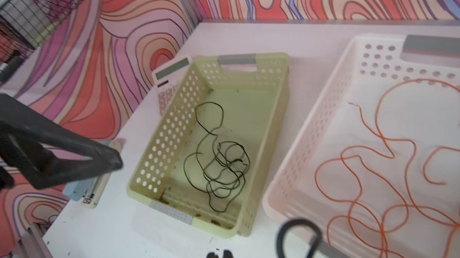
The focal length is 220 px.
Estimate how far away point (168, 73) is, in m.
0.57
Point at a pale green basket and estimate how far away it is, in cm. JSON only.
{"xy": [244, 82], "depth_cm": 45.7}
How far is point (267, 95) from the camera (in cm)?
44.6
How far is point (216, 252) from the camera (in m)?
0.34
